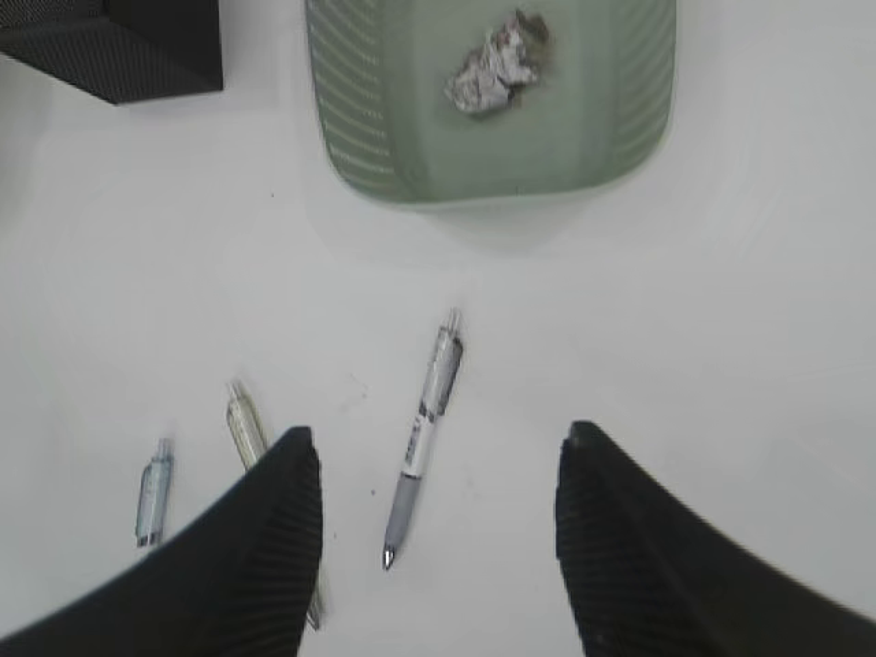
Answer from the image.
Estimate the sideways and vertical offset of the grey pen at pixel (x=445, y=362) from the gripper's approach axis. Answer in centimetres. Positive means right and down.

(1.0, 10.8)

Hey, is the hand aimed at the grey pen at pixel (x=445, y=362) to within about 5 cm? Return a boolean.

false

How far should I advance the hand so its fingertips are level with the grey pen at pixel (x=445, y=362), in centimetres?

21.9

